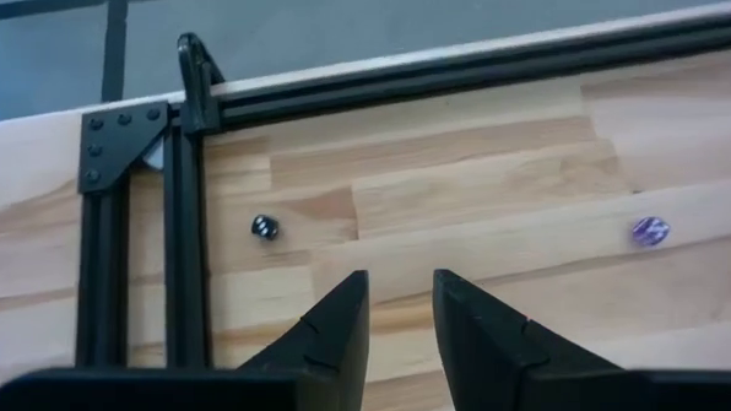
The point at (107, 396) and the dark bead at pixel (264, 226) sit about 8.9 inches from each other.
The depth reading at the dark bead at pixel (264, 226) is 10.1 inches.
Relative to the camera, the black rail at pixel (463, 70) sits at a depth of 11.1 inches.
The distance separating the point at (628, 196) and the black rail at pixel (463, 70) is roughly 5.5 inches.
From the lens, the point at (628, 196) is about 10.3 inches away.
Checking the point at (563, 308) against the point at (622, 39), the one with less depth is the point at (563, 308).
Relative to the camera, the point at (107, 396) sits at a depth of 1.4 inches.
